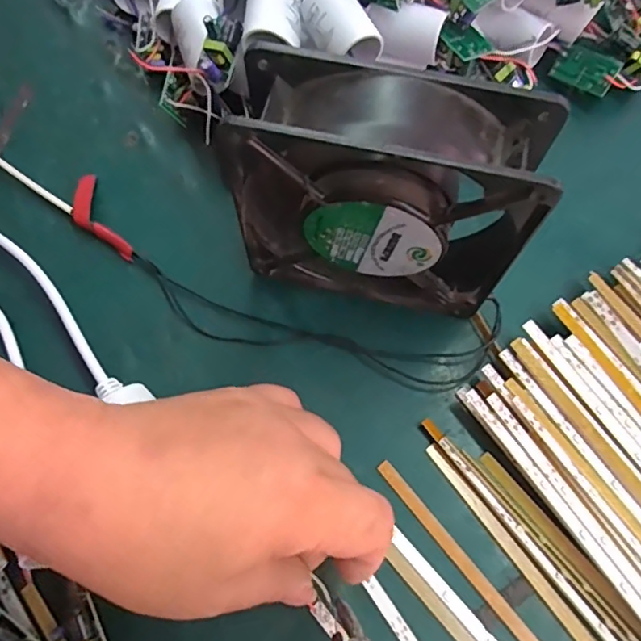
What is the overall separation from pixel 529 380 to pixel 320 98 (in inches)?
6.49

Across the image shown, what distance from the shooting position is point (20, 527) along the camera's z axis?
16.5 centimetres

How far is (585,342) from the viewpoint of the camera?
271 millimetres

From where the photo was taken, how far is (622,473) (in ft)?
0.82

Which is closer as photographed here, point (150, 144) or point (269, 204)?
point (269, 204)

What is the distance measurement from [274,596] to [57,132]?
283 mm

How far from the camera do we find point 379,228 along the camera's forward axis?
224 mm

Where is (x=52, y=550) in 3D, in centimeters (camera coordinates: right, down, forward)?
(-8.1, 7.0, 16.5)

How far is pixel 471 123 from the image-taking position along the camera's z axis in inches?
7.73

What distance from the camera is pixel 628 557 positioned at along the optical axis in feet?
0.78

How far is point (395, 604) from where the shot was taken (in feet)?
0.80

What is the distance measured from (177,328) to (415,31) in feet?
0.66

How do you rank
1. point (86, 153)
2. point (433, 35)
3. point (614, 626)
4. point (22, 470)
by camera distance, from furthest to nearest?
point (86, 153), point (433, 35), point (614, 626), point (22, 470)

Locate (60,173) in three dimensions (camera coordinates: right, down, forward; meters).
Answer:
(-0.150, -0.085, 0.315)

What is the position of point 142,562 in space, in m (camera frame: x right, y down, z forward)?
(-0.055, 0.074, 0.168)

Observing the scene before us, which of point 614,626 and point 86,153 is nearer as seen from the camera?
point 614,626

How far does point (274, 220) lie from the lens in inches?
10.65

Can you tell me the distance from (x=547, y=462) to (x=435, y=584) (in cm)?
7.5

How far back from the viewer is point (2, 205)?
31.0 cm

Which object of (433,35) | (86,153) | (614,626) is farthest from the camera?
(86,153)

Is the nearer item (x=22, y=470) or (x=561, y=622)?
(x=22, y=470)

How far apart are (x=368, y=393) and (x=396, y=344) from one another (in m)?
0.03

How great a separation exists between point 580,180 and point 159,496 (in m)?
0.29
